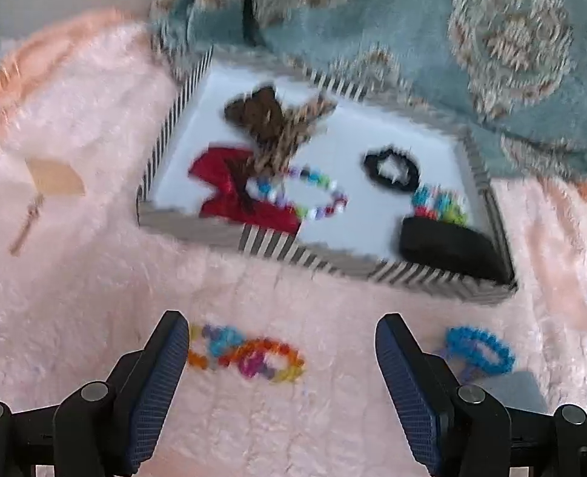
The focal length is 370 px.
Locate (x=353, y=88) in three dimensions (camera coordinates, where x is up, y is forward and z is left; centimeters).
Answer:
(16.8, 39.3, -6.8)

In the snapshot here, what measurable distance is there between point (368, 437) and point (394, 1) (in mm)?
460

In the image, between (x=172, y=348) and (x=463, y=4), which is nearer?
(x=172, y=348)

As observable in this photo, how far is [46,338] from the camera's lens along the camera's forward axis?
176 millimetres

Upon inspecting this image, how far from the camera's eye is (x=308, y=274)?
0.929 ft

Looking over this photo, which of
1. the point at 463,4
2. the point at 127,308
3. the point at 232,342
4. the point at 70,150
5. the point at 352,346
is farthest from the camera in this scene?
the point at 463,4

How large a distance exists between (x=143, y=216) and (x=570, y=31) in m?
0.591

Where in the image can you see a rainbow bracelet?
[248, 360]

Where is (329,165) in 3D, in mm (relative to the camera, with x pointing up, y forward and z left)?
(71, 356, -35)

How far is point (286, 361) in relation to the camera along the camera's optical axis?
24.0 cm

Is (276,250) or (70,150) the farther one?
(70,150)

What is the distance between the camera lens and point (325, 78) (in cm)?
38.6

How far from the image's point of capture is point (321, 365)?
24.5 cm

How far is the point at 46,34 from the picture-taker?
0.367 meters

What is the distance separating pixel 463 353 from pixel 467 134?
28.1cm

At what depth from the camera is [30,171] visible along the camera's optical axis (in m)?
0.270

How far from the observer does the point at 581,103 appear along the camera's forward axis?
0.416m

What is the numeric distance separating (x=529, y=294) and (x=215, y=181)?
333 mm
